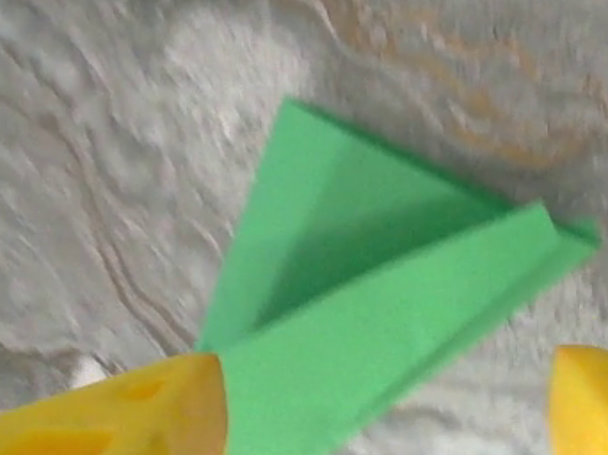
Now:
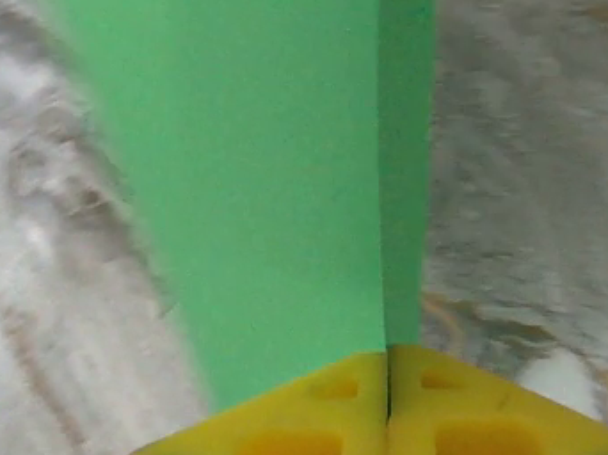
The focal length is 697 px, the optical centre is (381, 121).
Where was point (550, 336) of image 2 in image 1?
[77, 352]
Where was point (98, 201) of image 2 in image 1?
out of view
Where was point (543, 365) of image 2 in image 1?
[80, 374]
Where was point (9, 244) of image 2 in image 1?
out of view
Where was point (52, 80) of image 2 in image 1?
out of view
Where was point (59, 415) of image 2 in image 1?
out of view
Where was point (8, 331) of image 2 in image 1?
out of view
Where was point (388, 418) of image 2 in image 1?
on the gripper
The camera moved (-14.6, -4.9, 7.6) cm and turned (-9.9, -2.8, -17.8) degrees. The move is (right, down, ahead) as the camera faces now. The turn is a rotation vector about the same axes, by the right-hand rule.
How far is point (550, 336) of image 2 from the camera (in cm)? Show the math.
Match in image 1: (77, 352)
Lens distortion: small
With the camera's turn undone = (77, 352) rotated by (9.9, 2.8, 17.8) degrees = (90, 131)
Shift in x = 90 − 550 = -460 px
Pixels from centre = 90 − 381 = -291 px
Depth = (focal length × move right − pixels from centre × move ahead) / shift = (697 × (-14.6) − (-291) × 7.6) / (-460) = (-10176.2 − (-2211.6)) / (-460) = -7964.6 / (-460) = 17.3 cm
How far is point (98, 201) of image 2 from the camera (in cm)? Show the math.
Match in image 1: out of view, so can't triangulate
Estimated depth ≈ 25.0 cm
